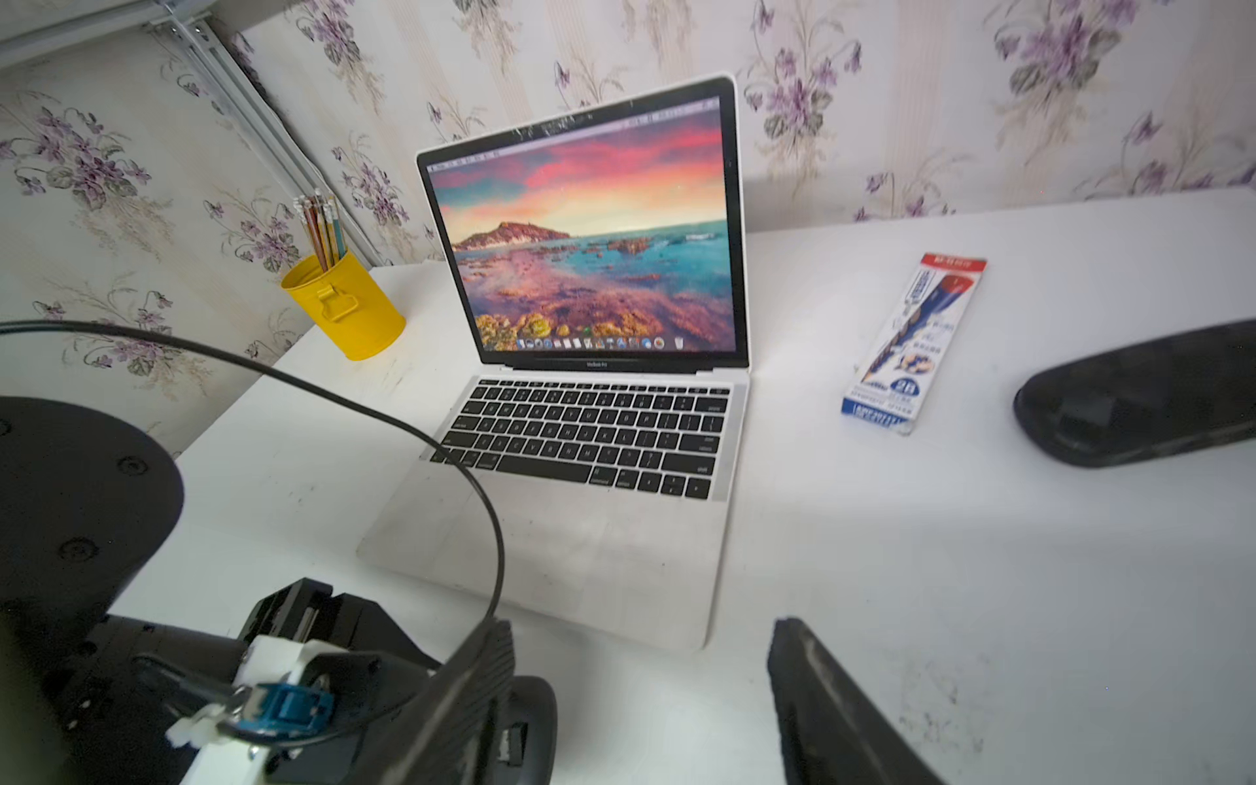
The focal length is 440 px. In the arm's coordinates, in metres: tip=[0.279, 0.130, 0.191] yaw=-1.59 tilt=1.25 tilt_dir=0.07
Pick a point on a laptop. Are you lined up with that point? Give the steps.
Laptop: at (586, 208)
Spot straight below the gripper: (736, 763)
Error right in the picture ≈ -0.055 m
Error up in the picture ≈ 0.326 m
Picture right, in the arm's axes = (cos(yaw), sin(yaw)) = (cos(-1.59), sin(-1.59)) = (-0.019, -1.000)
Picture up, in the arm's axes = (-sin(yaw), cos(yaw)) = (1.000, -0.019)
Move = error right × picture right + error up × picture up = -0.055 × (-0.019, -1.000) + 0.326 × (1.000, -0.019) = (0.327, 0.049) m
Goal = tip + move = (0.279, 0.130) + (0.327, 0.049) = (0.606, 0.179) m
Distance to move = √(0.327² + 0.049²) = 0.331 m
Lined up (within 0.02 m)? 0.331 ≥ 0.02, so no
